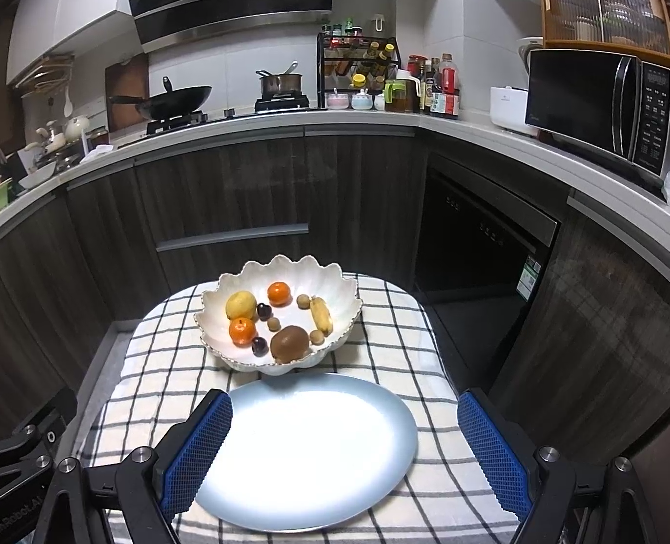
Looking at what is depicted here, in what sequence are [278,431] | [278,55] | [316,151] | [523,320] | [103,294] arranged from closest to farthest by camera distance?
[278,431] < [523,320] < [316,151] < [103,294] < [278,55]

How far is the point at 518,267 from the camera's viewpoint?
1.752ft

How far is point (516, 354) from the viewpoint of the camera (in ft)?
1.808

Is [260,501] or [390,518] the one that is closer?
[390,518]

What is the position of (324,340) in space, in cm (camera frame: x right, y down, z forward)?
(-1.8, 11.4, 49.6)

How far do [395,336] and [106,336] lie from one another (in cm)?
129.8

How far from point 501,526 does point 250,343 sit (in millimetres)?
468

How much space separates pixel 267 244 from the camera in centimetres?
107.1

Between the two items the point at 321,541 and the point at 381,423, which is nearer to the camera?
the point at 321,541

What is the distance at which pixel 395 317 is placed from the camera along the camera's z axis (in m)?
0.555

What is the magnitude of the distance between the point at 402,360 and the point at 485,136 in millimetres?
499

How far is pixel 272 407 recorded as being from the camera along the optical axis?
38.9cm

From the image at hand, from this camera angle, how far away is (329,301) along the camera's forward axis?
0.566 meters

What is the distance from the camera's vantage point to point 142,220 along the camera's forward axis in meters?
0.934

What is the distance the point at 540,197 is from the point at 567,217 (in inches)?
3.01

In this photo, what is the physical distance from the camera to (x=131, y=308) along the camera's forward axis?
1.125m

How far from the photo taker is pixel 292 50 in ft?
3.753

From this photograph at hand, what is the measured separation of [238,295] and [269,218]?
21.75 inches

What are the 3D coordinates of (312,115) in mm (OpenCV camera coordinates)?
(-71, -485, 836)

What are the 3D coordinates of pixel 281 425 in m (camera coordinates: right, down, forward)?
(-0.074, 0.206, 0.364)

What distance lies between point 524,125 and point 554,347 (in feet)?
2.232

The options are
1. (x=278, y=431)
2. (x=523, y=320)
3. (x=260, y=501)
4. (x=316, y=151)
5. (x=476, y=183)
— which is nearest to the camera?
(x=260, y=501)

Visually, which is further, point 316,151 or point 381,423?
point 316,151
